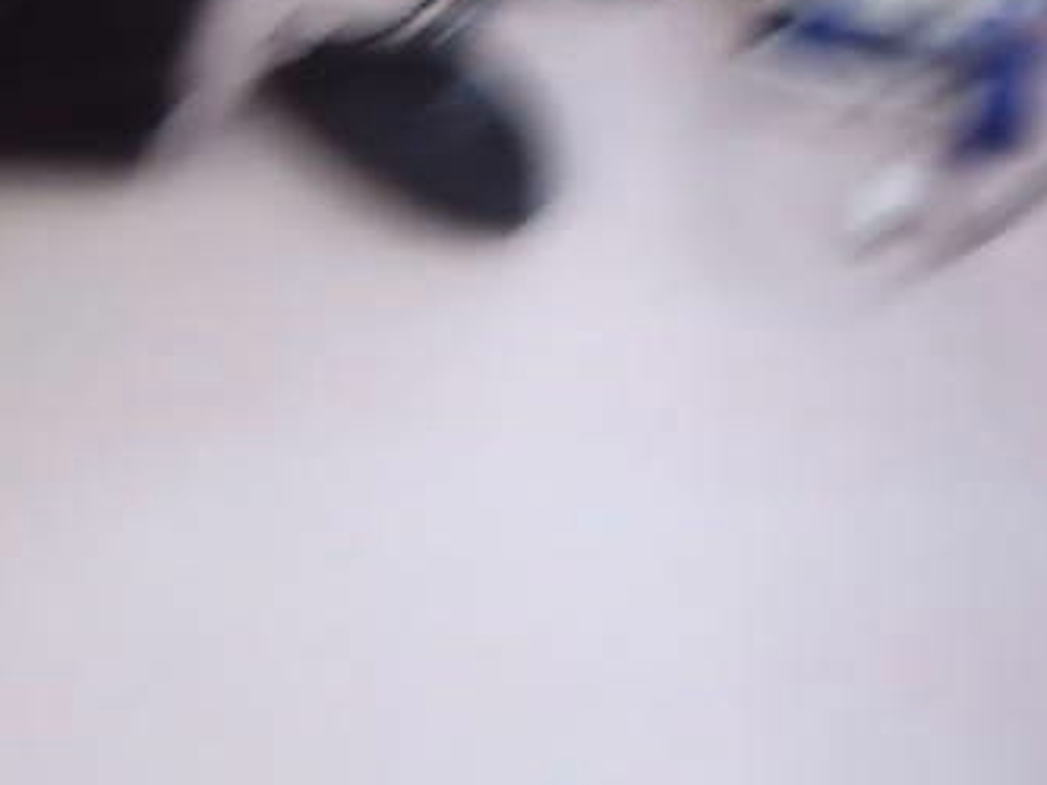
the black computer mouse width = 0.04 m
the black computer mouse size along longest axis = 0.08 m
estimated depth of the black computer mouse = 0.41 m
